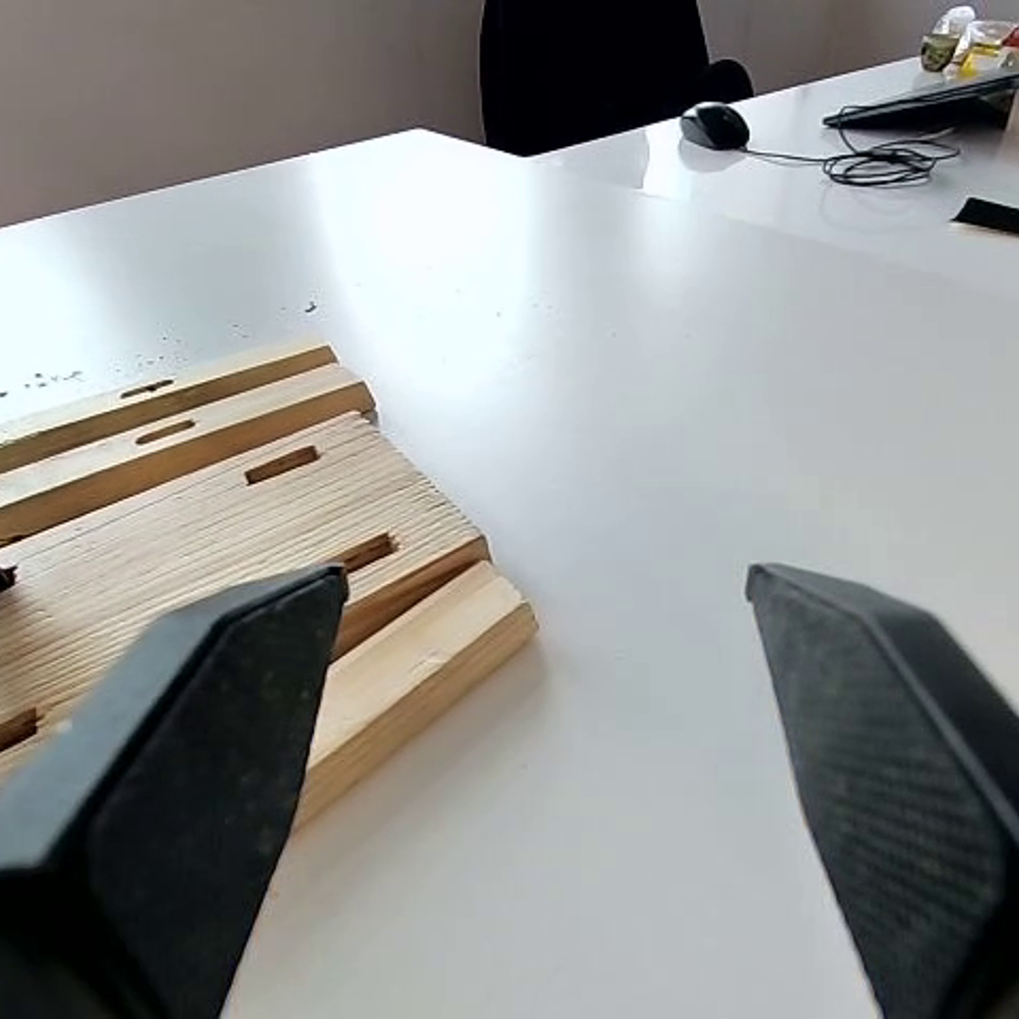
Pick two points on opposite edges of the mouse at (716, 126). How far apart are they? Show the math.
Physical span ≈ 8.3 cm
Opposite edges: (680, 126), (748, 126)
Span in the image = 748 - 680 = 68 px
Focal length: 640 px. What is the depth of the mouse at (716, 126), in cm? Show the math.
Depth = focal length * physical span / span in the image = 640 * 8.3 / 68 = 78.1 cm
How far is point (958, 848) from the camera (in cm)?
5.6
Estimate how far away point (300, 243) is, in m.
0.61
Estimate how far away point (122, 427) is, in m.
0.38
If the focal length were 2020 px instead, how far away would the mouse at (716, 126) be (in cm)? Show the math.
Depth = focal length * physical span / span in the image = 2020 * 8.3 / 68 = 246.6 cm
